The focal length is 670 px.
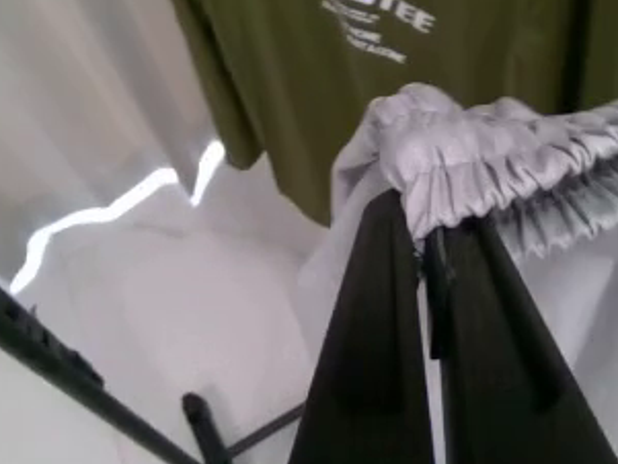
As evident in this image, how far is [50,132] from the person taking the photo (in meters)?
1.26

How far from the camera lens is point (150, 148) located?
4.467 ft

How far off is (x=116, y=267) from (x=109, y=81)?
1.260 ft

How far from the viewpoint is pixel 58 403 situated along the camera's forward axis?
124.7 centimetres

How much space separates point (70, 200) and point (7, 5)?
0.43m

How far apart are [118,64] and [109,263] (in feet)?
1.37

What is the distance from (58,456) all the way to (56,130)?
0.58 m

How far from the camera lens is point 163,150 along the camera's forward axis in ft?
4.49

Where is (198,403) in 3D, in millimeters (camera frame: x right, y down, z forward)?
(-187, 292, 1155)

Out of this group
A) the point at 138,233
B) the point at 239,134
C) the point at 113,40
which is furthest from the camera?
the point at 138,233

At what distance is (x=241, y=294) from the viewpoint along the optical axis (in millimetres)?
1291

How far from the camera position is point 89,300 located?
1364mm

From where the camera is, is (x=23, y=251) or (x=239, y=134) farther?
(x=23, y=251)

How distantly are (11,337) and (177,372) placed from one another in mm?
651

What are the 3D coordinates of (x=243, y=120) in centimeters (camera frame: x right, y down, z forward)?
(-7.2, -12.5, 74.9)

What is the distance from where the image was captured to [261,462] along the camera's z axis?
1104mm

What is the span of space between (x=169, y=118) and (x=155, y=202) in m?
0.20

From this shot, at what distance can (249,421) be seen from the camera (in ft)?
3.76

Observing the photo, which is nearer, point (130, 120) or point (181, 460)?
point (181, 460)

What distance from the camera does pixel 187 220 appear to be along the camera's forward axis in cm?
142.2

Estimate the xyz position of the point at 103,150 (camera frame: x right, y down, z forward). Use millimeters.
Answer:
(-400, -160, 1335)

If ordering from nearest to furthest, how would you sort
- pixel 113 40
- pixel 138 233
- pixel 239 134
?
pixel 239 134
pixel 113 40
pixel 138 233

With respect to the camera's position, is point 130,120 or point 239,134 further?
point 130,120
